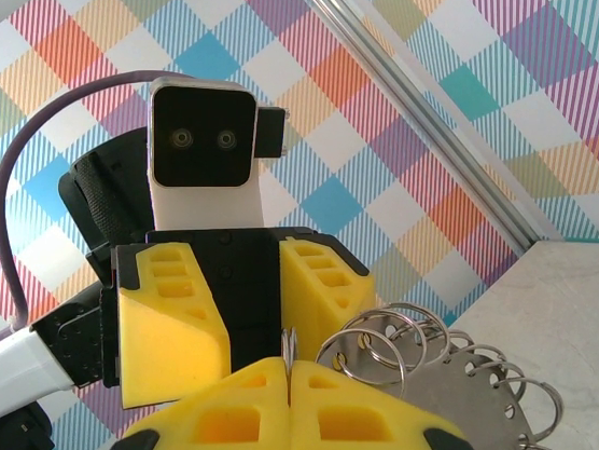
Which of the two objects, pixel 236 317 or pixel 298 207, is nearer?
pixel 236 317

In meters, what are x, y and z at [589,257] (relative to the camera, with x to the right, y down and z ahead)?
(0.434, 0.048, 0.646)

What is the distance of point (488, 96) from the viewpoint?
656mm

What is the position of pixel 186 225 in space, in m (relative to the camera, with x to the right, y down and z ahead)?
(-0.053, 0.000, 0.195)

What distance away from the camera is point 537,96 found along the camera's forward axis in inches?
22.88

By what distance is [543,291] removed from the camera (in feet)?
2.150

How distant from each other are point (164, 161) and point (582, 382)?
1.703 feet

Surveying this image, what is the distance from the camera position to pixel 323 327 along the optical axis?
0.133 metres

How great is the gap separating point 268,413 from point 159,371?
0.053m

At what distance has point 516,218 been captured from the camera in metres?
0.821

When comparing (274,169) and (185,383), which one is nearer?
(185,383)

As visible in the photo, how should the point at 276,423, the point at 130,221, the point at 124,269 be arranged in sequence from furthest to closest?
the point at 130,221 → the point at 124,269 → the point at 276,423

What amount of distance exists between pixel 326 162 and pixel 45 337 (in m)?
0.592

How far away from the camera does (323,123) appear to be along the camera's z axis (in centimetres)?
79.7

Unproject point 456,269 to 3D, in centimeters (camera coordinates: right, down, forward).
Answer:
(30.4, 8.6, 83.4)

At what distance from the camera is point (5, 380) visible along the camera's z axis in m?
0.316

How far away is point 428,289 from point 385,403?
2.604ft

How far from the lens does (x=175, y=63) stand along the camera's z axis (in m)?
0.759

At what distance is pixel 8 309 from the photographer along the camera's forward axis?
71.6 cm

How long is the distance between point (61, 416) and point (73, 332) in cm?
59.5

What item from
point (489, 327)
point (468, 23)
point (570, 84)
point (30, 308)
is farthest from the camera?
point (30, 308)

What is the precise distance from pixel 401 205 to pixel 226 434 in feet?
2.547

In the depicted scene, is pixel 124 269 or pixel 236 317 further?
pixel 236 317
